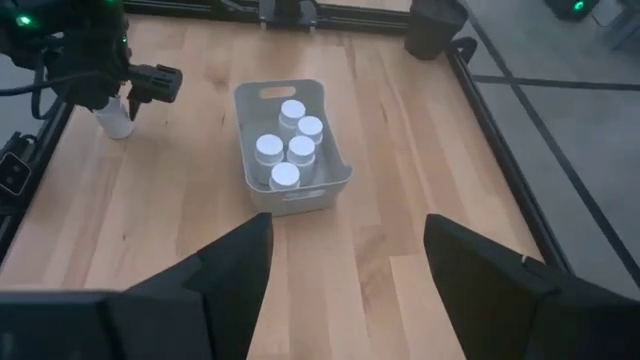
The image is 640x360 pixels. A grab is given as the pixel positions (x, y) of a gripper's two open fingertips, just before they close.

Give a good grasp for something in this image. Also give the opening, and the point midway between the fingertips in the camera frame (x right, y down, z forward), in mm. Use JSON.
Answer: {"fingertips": [[276, 219], [300, 183]], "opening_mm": 63, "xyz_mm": [-38, 28, 425]}

